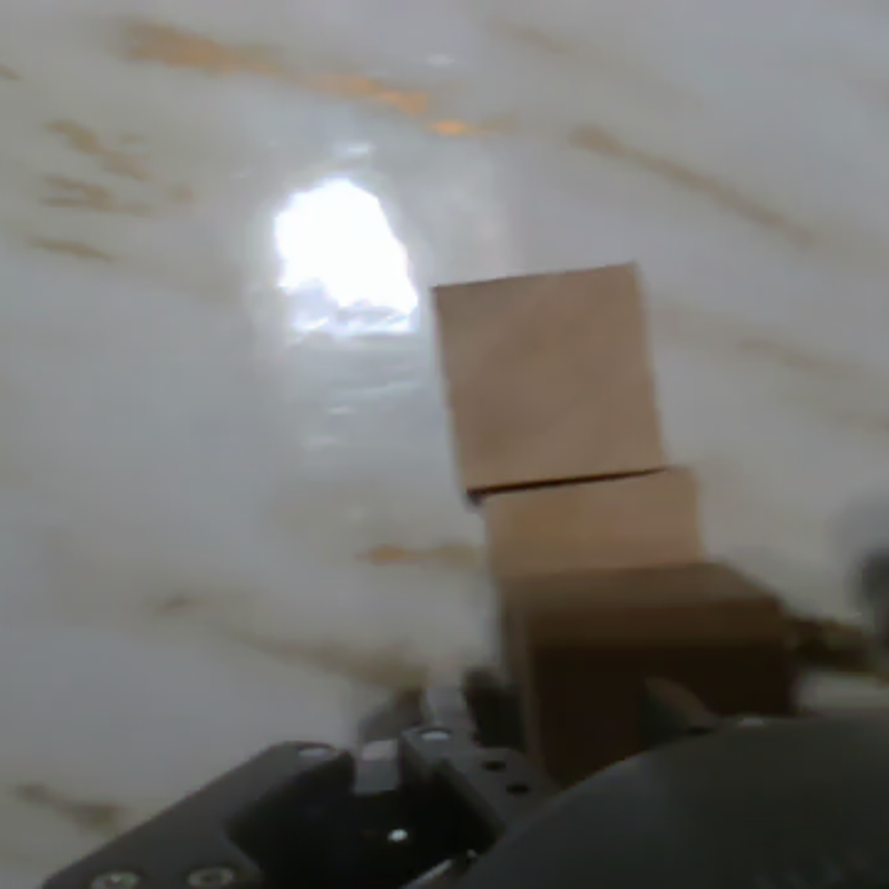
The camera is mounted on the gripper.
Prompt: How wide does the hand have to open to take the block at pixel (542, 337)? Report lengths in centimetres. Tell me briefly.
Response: Maybe 5.6 cm.

